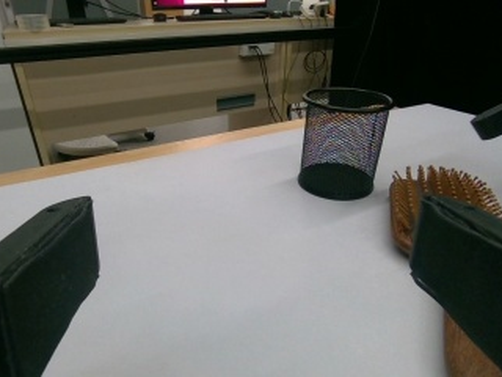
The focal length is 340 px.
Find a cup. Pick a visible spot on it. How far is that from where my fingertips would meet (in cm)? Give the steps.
Where the fingertips would meet: pixel (247, 211), depth ≈ 11.4 cm
Cup: pixel (345, 110), depth ≈ 31.3 cm
Forward = object depth - fingertip depth = 31.3 - 11.4 = 19.9 cm
Right of the fingertips ≈ 10.8 cm
Down from the fingertips ≈ -7.9 cm
Distance = √(forward² + right² + down²) = √(19.9² + 10.8² + (-7.9)²) = 24.0 cm
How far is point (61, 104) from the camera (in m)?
1.344
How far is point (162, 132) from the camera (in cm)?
226.8
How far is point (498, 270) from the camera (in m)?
0.067
